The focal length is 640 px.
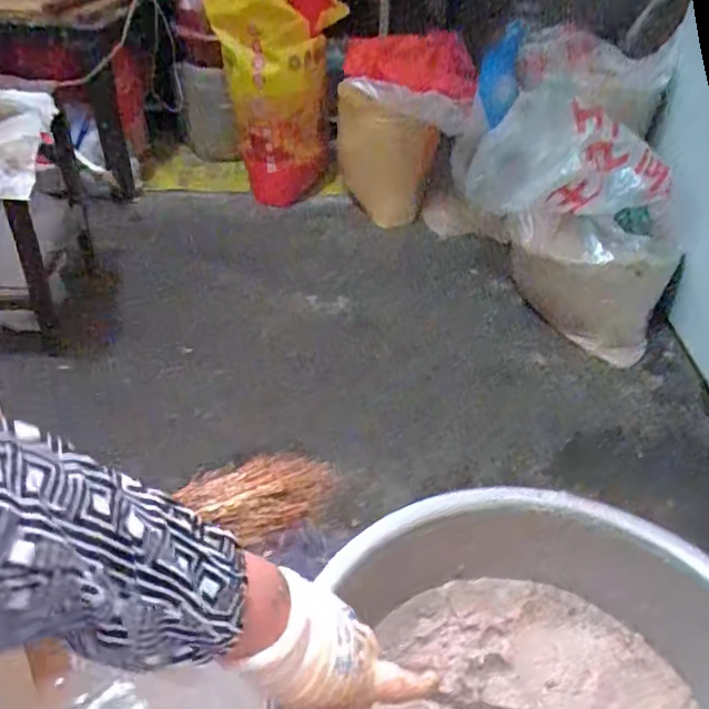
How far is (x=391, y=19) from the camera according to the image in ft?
5.792

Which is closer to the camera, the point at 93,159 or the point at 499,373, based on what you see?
the point at 499,373

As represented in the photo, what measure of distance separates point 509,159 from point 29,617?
131.6cm

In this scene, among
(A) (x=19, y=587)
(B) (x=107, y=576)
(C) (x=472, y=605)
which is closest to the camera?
(A) (x=19, y=587)

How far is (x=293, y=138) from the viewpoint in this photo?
74.32 inches

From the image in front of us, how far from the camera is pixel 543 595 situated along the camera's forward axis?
61.6 centimetres

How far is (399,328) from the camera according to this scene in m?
1.467

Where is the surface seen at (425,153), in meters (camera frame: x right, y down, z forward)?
(0.178, -0.504, 1.613)

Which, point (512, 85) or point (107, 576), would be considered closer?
point (107, 576)

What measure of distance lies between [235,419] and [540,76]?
1063 millimetres

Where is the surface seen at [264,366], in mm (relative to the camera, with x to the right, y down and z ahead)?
(-200, 27, 1423)

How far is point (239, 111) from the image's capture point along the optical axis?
5.792 ft

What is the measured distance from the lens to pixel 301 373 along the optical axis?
55.67 inches

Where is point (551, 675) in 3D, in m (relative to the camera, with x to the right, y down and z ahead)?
(0.175, 0.284, 0.564)

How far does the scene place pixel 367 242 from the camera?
5.573 feet

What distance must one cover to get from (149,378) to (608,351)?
39.23 inches

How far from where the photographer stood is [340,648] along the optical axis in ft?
1.290

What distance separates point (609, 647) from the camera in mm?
585

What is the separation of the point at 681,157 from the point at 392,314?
0.730 meters

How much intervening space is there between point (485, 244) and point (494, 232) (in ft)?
0.122

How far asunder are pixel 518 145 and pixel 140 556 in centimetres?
127.2

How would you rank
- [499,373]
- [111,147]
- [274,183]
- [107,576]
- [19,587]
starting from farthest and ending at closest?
[274,183] → [111,147] → [499,373] → [107,576] → [19,587]

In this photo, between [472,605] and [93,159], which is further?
[93,159]
